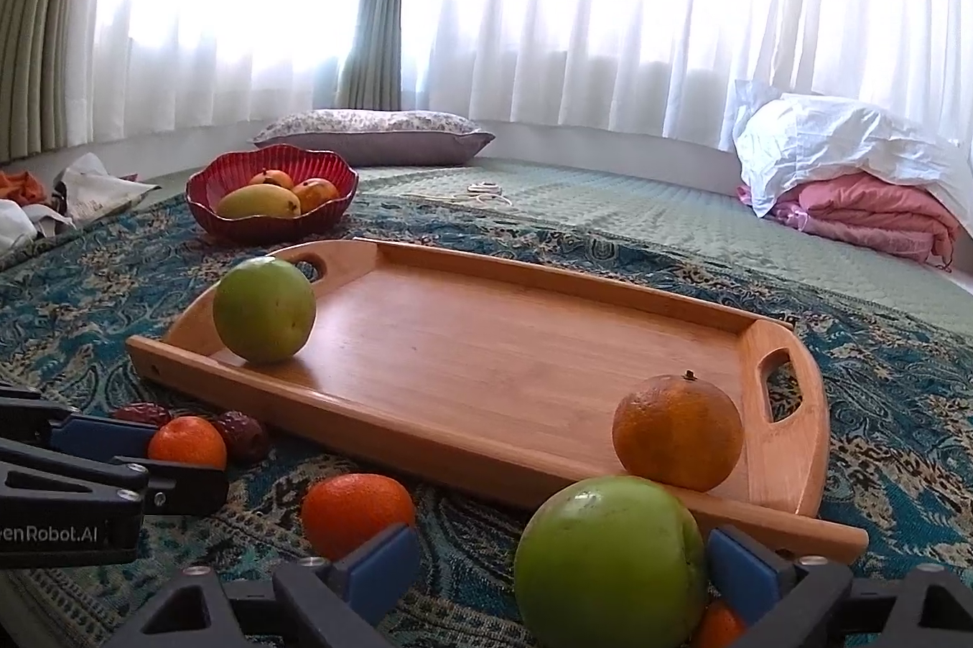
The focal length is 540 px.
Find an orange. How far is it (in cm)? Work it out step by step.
Location: (676, 431)
Opposite edges: (616, 409), (742, 447)
Size in the image = sqrt((742 - 616)^2 + (447 - 409)^2) = 132 px
Actual size ≈ 5.1 cm
Distance from the camera = focal length * actual size / size in the image = 540 * 5.1 / 132 = 20.9 cm
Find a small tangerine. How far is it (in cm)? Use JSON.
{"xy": [718, 631], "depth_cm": 11.7}
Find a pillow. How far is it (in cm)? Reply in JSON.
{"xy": [377, 135], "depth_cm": 126.2}
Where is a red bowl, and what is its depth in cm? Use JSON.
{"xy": [273, 229], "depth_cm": 49.7}
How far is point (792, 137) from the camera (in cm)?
119.4
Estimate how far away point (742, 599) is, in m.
0.106
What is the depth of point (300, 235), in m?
0.530
